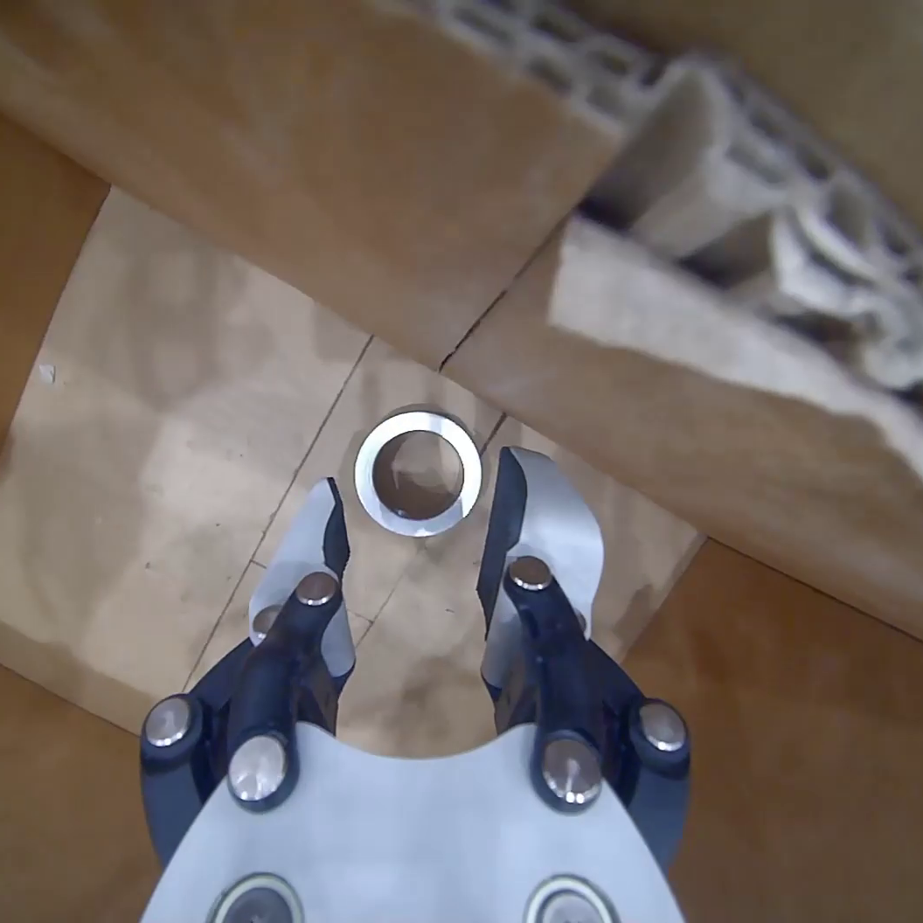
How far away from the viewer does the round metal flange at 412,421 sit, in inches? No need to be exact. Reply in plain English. The round metal flange at 412,421 is at a depth of 7 in.
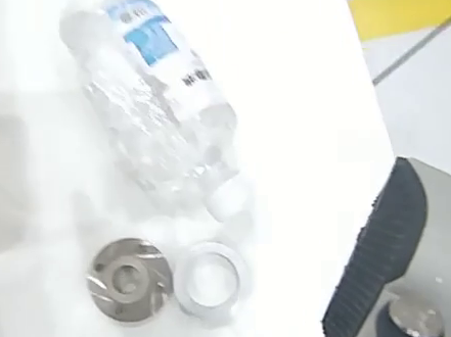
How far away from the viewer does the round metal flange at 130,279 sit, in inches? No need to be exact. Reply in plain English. The round metal flange at 130,279 is at a depth of 13 in.
